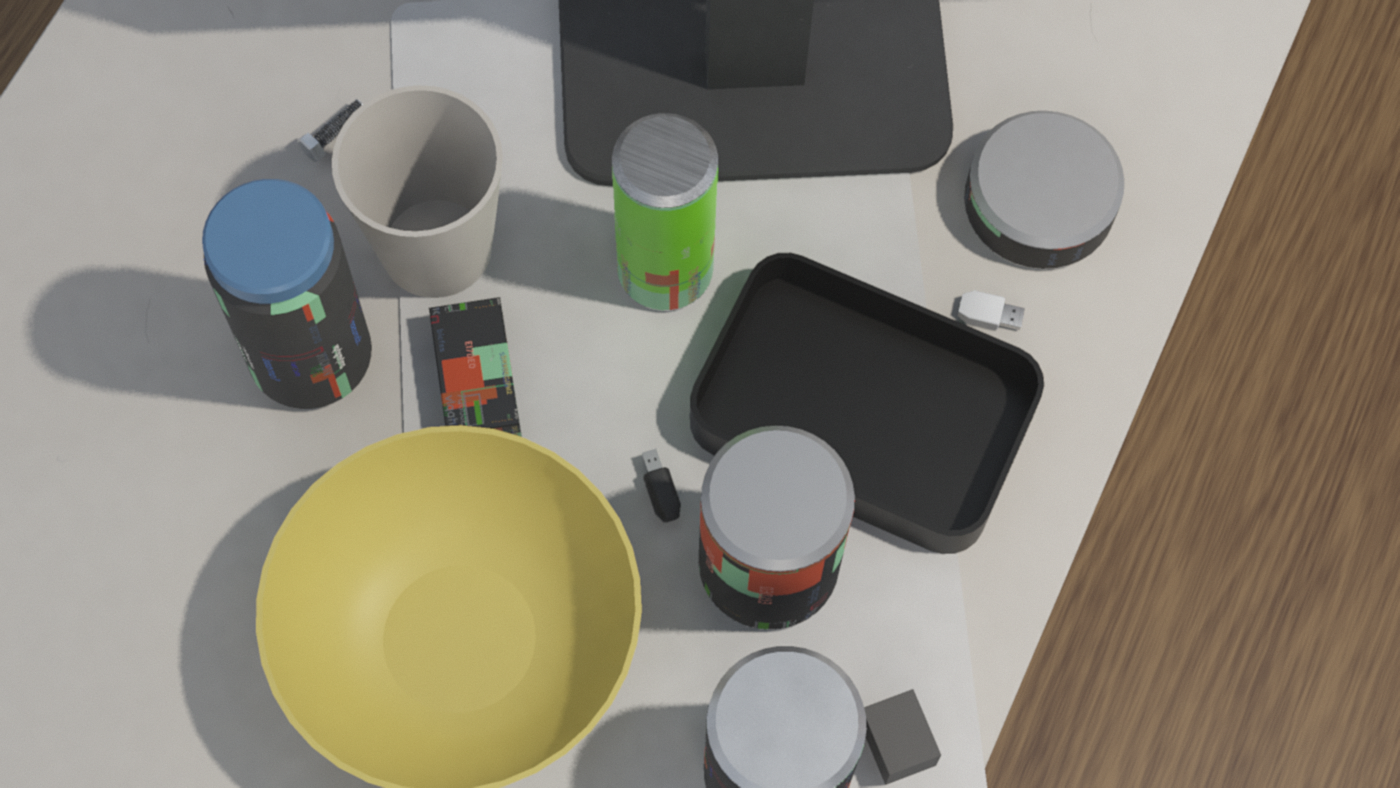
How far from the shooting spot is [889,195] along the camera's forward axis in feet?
4.18

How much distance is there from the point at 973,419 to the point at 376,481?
32.0 centimetres

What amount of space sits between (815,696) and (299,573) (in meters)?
0.28

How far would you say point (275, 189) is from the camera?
43.45 inches

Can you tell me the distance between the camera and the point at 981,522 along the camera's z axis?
117.0cm

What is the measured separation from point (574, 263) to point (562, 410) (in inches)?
3.45

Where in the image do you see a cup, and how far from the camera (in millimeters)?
(422, 185), 1250 millimeters

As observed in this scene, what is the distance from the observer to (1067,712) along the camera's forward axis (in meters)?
1.84

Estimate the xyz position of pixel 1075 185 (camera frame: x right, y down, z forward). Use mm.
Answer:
(205, -114, 1240)

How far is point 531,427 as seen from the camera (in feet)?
4.00

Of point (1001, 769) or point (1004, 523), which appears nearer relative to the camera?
point (1004, 523)

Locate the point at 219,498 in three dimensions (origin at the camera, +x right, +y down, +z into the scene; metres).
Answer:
(-0.255, 0.055, 1.203)

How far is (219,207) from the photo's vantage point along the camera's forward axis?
3.607 ft

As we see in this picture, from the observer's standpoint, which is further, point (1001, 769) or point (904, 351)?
point (1001, 769)

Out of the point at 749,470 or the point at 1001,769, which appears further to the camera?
the point at 1001,769

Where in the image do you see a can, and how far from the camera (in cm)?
(773, 526), 108.3 cm

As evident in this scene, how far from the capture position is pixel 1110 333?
1.25 metres

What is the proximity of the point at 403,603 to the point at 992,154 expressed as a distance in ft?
1.32

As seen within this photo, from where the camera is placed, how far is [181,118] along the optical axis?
1.29 meters
